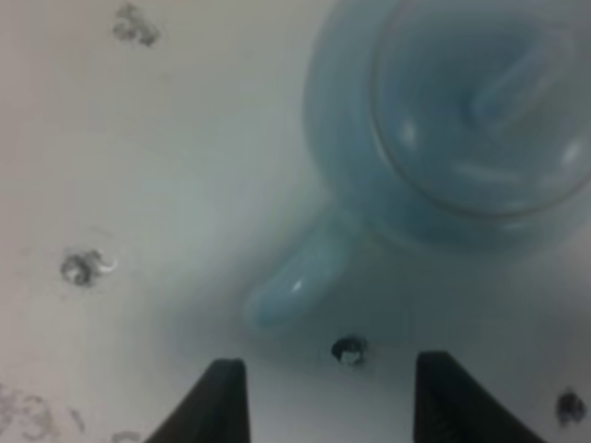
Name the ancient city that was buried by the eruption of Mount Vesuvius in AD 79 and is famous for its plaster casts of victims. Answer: Pompeii
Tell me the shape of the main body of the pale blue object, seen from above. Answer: The main body of the pale blue object looks round.
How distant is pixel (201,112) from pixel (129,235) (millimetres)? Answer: approx. 43 mm
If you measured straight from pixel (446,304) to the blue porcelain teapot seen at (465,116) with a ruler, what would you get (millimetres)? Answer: approx. 57 mm
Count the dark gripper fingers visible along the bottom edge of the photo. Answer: There are two dark gripper fingers visible.
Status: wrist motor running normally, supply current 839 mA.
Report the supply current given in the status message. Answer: The supply current is 839 mA.
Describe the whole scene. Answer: A glossy pale blue vessel with a stubby projection sits at the upper right on a pale, whitish surface. The surface has scattered dark spots and worn-looking marks, and parts of a dark gripper reach in from the bottom edge. The image is somewhat blurry.
